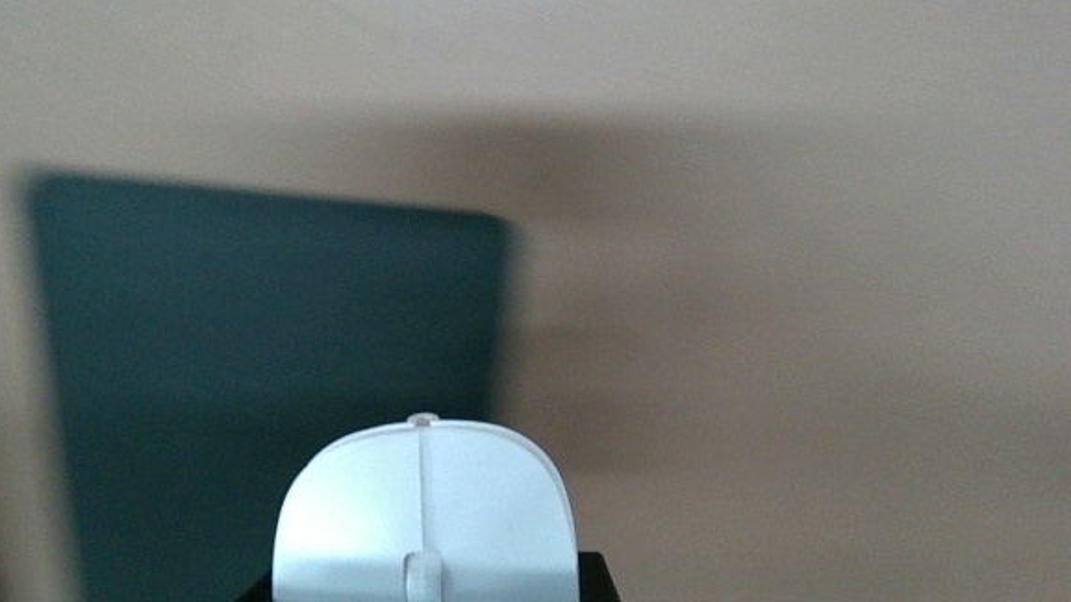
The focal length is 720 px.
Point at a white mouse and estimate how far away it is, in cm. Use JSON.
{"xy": [427, 593], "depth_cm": 12.9}
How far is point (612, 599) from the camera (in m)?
0.13
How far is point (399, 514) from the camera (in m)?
0.13
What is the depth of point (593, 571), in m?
0.14
